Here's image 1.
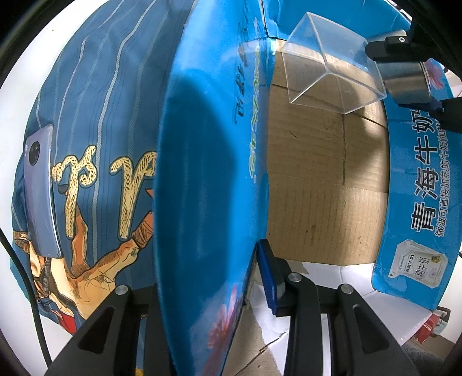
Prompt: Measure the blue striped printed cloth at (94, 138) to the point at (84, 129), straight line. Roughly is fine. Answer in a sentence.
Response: distance from the blue striped printed cloth at (94, 138) to the point at (84, 129) is roughly 1 inch

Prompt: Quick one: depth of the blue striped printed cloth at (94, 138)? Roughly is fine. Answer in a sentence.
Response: The blue striped printed cloth at (94, 138) lies at roughly 7 inches from the camera.

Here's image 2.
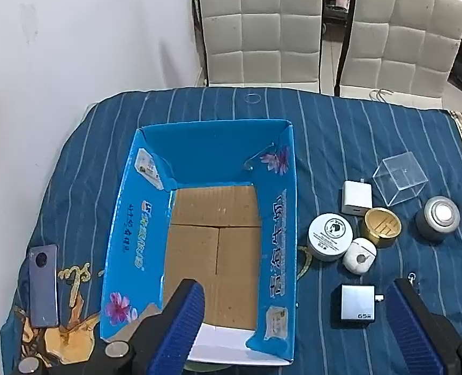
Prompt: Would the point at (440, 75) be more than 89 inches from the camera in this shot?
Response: No

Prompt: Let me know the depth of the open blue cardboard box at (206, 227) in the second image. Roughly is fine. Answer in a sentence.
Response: Along the camera's viewing axis, the open blue cardboard box at (206, 227) in the second image is 23 inches out.

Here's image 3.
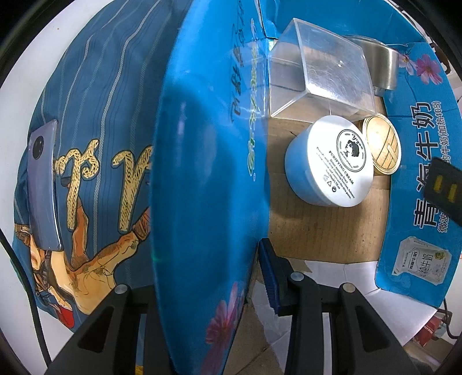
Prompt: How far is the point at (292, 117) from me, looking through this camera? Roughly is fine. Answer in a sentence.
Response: The image puts the point at (292, 117) at a depth of 7 inches.

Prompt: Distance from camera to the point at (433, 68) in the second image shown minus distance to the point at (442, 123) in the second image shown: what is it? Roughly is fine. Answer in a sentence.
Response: Along the optical axis, the point at (433, 68) in the second image shown lies beyond the point at (442, 123) in the second image shown by 14 inches.

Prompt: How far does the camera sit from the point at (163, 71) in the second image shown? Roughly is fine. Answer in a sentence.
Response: The depth of the point at (163, 71) in the second image shown is 50 inches.

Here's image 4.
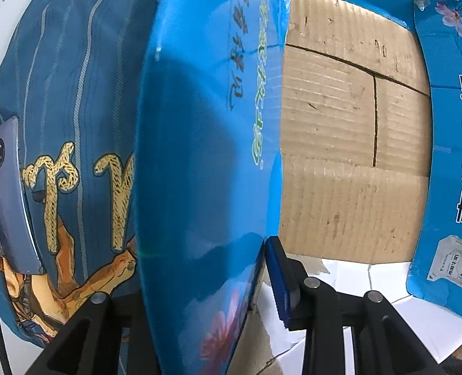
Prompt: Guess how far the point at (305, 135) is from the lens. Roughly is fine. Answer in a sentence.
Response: The distance from the camera to the point at (305, 135) is 8 inches.

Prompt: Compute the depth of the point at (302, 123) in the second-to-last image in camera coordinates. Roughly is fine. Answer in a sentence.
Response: In camera coordinates, the point at (302, 123) in the second-to-last image has a depth of 7 inches.

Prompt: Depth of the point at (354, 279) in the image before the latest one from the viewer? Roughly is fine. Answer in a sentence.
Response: The range from the camera to the point at (354, 279) in the image before the latest one is 7 inches.

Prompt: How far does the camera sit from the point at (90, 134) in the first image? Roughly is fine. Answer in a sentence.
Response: Looking through the camera, the point at (90, 134) in the first image is about 7 inches away.

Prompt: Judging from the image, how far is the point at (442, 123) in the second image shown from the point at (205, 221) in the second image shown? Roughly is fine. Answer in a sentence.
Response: As the crow flies, the point at (442, 123) in the second image shown to the point at (205, 221) in the second image shown is 23 inches.

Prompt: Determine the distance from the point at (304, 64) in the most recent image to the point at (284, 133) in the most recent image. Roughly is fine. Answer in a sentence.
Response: The segment joining the point at (304, 64) in the most recent image and the point at (284, 133) in the most recent image has a length of 3 inches.

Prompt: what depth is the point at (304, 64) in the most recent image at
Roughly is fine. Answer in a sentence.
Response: In camera coordinates, the point at (304, 64) in the most recent image has a depth of 8 inches.

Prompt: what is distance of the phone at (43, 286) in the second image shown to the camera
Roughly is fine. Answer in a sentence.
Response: From the lens, the phone at (43, 286) in the second image shown is about 22 inches away.

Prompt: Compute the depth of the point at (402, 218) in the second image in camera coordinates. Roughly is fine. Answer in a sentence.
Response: The point at (402, 218) in the second image sits 21 inches from the camera.

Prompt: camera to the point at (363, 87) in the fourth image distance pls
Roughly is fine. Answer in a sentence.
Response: Measured from the camera, the point at (363, 87) in the fourth image is 8 inches away.

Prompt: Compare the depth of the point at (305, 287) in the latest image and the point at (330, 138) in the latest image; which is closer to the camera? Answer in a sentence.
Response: Of the point at (305, 287) in the latest image and the point at (330, 138) in the latest image, the lower depth value goes to the point at (305, 287) in the latest image.

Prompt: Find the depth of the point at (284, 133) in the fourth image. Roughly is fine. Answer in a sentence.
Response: The distance between the lens and the point at (284, 133) in the fourth image is 8 inches.

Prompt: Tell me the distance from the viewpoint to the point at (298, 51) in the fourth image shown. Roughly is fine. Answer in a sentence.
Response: The distance between the lens and the point at (298, 51) in the fourth image shown is 8 inches.

